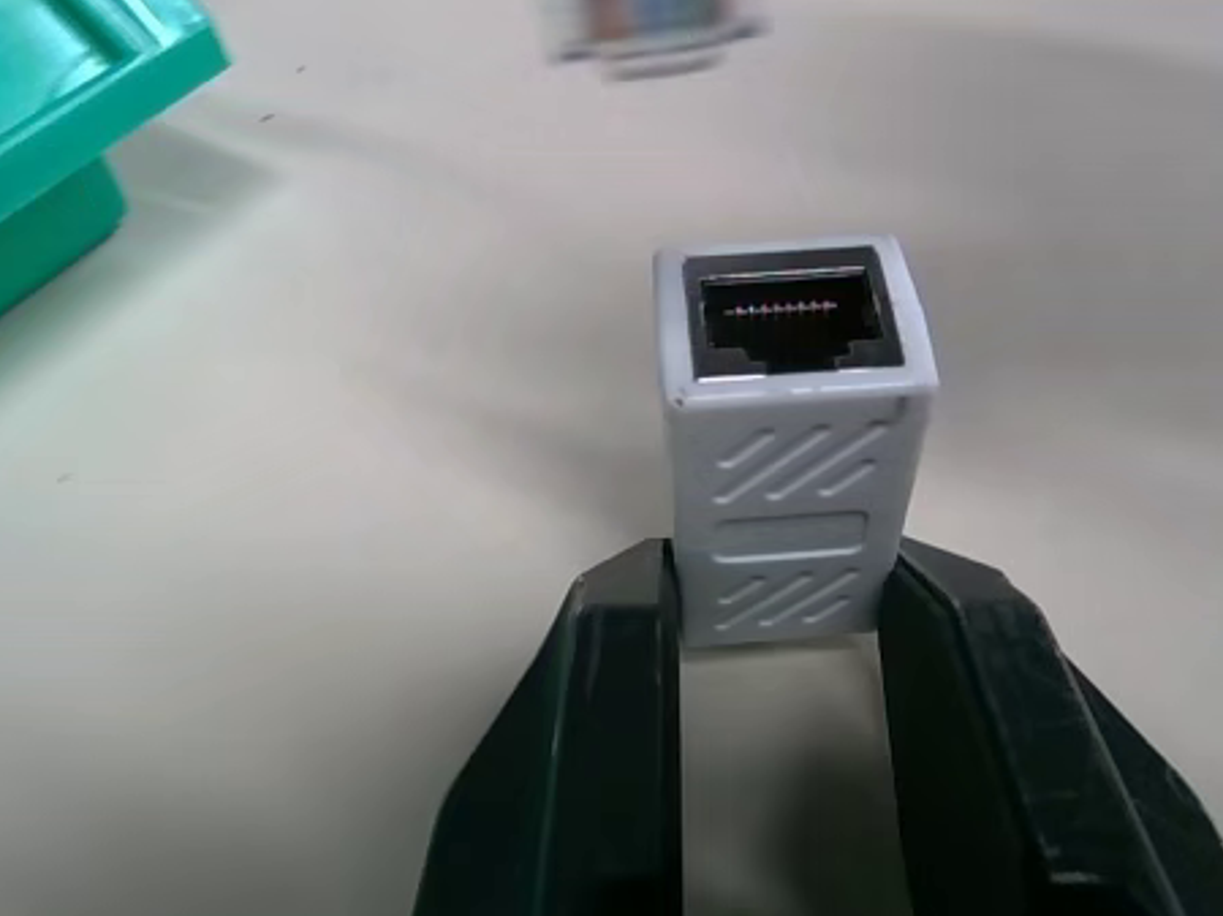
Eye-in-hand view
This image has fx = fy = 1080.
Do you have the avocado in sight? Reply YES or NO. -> NO
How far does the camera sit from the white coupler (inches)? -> 3.2
